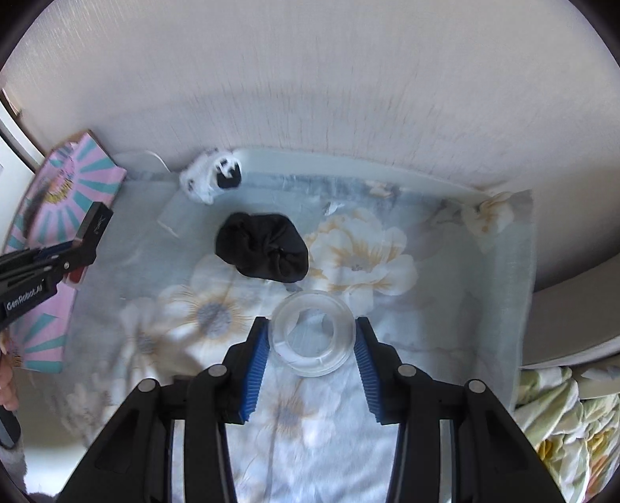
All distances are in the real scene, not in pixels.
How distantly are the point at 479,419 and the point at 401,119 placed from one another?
209mm

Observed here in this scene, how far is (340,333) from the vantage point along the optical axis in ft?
0.413

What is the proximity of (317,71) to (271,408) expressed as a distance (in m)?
0.271

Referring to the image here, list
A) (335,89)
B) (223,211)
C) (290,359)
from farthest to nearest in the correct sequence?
(223,211) → (335,89) → (290,359)

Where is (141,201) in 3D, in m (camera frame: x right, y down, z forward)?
(-0.212, -0.065, 0.250)

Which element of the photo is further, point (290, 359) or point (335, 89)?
point (335, 89)

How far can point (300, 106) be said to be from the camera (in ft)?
0.616

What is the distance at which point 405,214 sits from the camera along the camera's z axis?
0.756 ft

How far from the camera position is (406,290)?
0.661 feet

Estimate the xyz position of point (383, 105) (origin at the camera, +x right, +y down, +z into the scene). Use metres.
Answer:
(0.060, -0.120, 0.168)

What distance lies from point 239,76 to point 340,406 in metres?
0.287

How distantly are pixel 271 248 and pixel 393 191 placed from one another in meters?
0.138

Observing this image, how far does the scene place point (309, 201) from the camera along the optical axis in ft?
0.777

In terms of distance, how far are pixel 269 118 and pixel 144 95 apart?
0.499 ft

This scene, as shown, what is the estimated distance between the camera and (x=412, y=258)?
0.213 meters

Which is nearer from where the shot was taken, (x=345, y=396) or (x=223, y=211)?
(x=345, y=396)

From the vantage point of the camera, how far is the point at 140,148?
26.1cm

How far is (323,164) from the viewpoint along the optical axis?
0.242m

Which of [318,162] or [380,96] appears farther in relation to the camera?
[318,162]

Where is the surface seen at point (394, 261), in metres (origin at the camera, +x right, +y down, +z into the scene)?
(0.076, 0.009, 0.212)

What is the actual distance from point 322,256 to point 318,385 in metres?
0.111

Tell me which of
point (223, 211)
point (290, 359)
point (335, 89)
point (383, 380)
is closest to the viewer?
point (383, 380)

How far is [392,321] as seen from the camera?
192mm
